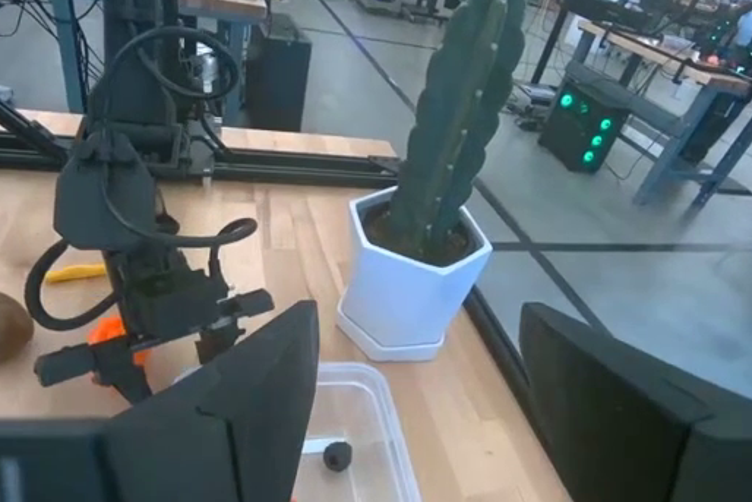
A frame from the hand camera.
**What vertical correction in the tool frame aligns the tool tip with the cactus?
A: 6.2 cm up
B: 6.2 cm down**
A

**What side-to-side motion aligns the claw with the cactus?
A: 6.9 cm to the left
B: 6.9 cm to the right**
B

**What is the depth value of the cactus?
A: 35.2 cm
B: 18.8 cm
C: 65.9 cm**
A

